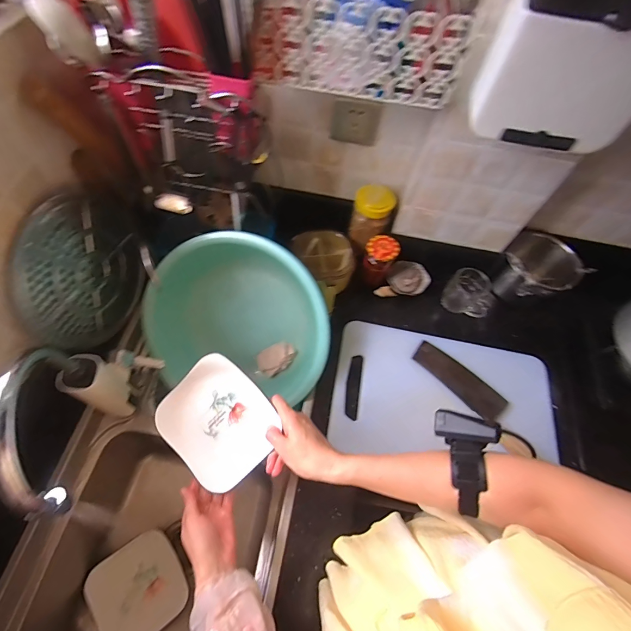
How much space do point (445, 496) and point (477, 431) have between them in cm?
8.2

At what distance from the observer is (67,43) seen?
1.547ft

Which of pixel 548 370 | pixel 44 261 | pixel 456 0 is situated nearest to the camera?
pixel 456 0

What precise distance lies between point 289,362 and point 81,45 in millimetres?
643

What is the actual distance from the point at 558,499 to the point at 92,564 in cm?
85.8

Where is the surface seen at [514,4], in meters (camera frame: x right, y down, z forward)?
(0.229, -0.360, 0.420)

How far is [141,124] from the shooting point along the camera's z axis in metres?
0.56

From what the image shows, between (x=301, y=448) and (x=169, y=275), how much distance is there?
1.746 feet

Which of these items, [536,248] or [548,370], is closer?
[548,370]

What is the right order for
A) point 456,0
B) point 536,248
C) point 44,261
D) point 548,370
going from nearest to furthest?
point 456,0 → point 44,261 → point 548,370 → point 536,248

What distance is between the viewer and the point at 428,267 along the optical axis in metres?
0.92

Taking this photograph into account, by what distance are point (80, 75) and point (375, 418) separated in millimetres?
749

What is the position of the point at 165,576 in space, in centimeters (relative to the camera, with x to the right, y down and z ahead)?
(-31.5, 54.9, 71.1)

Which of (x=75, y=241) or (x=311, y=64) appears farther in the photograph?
(x=75, y=241)

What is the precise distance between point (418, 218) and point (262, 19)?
46.7 cm

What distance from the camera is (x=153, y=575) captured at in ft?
2.31

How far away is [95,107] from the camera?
0.54 meters

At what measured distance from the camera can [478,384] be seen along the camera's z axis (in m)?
0.74

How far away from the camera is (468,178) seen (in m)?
0.67

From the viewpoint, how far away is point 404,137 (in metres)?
0.68

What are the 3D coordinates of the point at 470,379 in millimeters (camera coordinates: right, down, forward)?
(320, 135, 739)

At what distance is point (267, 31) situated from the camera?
48.3cm
